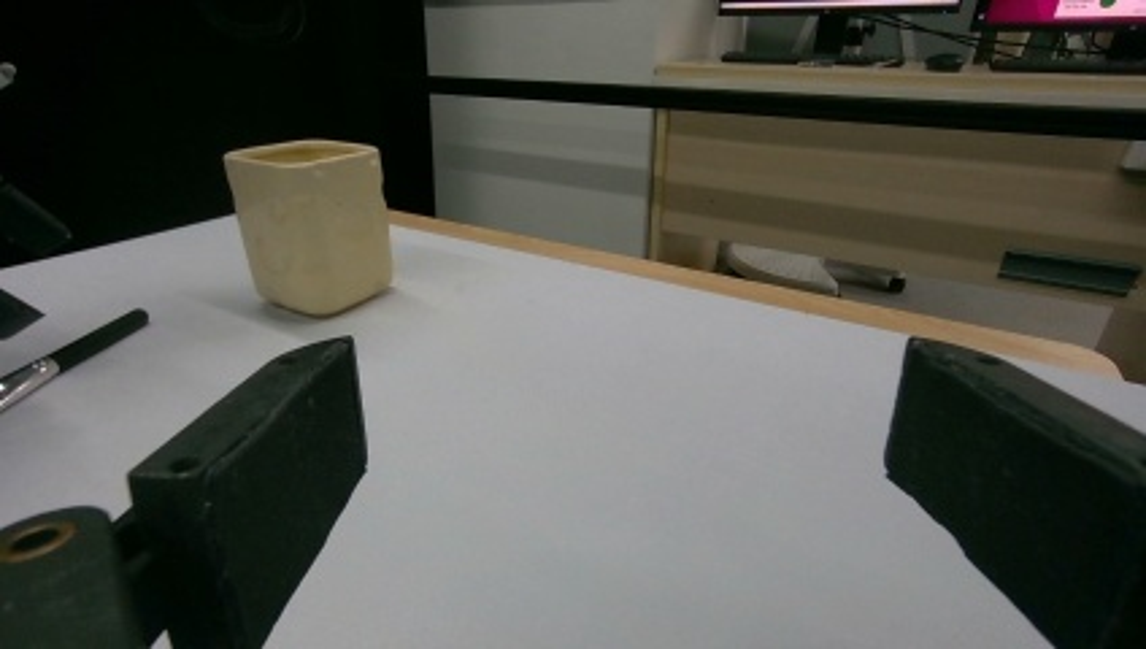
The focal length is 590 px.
How wide does the hand have to open to take the cup located at column 304, row 182 (m)? Roughly is fine.

My estimate is 0.10 m.

Depth of the cup located at column 304, row 182 from the viewer (m)? Roughly is fine.

Close to 0.37 m.

i need the depth for the pen located at column 41, row 371
[m] Roughly is fine.

It's roughly 0.34 m from the lens.

How far apart, point to point, are the pen located at column 41, row 371 and the cup located at column 304, row 182 (m)? Roughly is fine.

roughly 0.18 m

